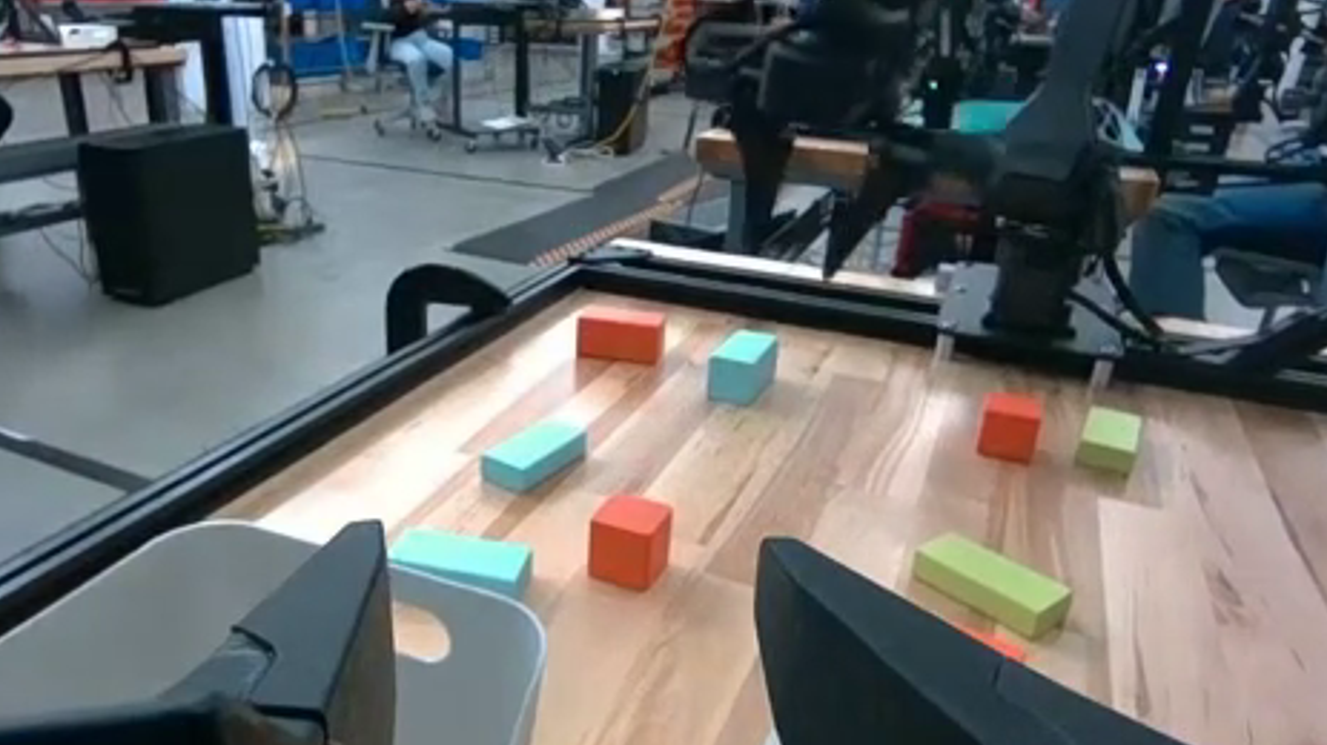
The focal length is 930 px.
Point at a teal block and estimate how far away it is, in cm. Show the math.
Position in the image: (543, 448)
Opposite edges: (487, 480), (582, 432)
Apparent span = sqrt((582 - 487)^2 + (480 - 432)^2) = 106 px
Actual span ≈ 6.2 cm
Distance = focal length * actual span / apparent span = 930 * 6.2 / 106 = 54.4 cm
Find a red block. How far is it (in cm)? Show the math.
Position in the image: (626, 560)
Opposite edges: (626, 585), (634, 496)
Apparent span = sqrt((634 - 626)^2 + (585 - 496)^2) = 89 px
Actual span ≈ 4.0 cm
Distance = focal length * actual span / apparent span = 930 * 4.0 / 89 = 41.8 cm
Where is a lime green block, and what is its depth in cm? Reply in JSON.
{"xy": [1001, 588], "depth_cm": 40.3}
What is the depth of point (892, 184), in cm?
53.8
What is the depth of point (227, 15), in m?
3.609
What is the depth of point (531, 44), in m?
4.968
